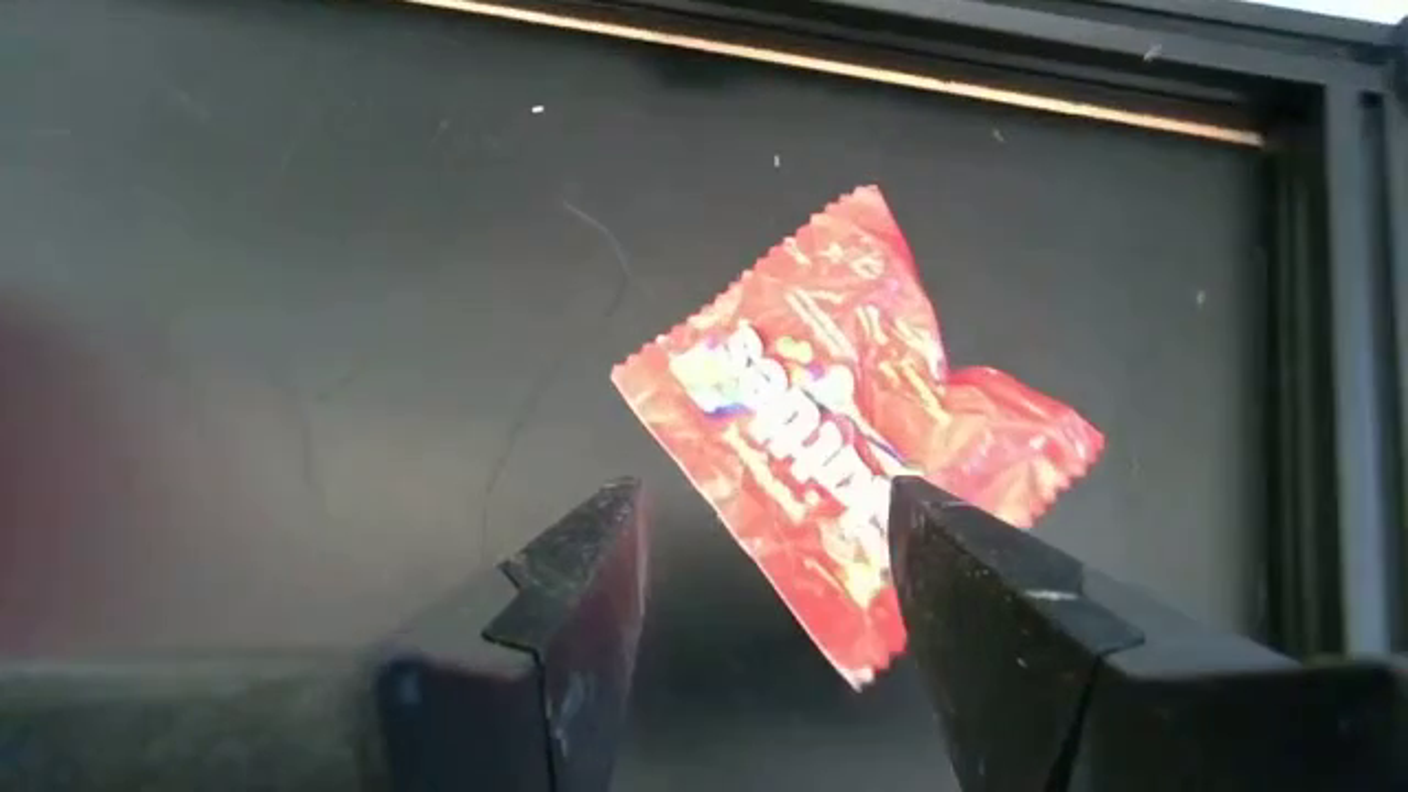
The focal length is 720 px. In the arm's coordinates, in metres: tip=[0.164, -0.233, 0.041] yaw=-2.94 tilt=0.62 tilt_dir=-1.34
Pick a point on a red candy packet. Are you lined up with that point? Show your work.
Red candy packet: at (856, 430)
Going straight down, the gripper lands at: (751, 535)
Gap right in the picture ≈ 0.023 m
Gap up in the picture ≈ 0.022 m
Picture right, in the arm's axes = (cos(yaw), sin(yaw)) = (cos(-2.94), sin(-2.94)) = (-0.980, -0.200)
Picture up, in the arm's axes = (-sin(yaw), cos(yaw)) = (0.200, -0.980)
Move = gap right × picture right + gap up × picture up = 0.023 × (-0.980, -0.200) + 0.022 × (0.200, -0.980) = (-0.018, -0.026) m
Target = tip + move = (0.164, -0.233) + (-0.018, -0.026) = (0.146, -0.259) m
Distance to move = √((-0.018)² + (-0.026)²) = 0.032 m
Lined up (within 0.02 m)? 0.032 ≥ 0.02, so no
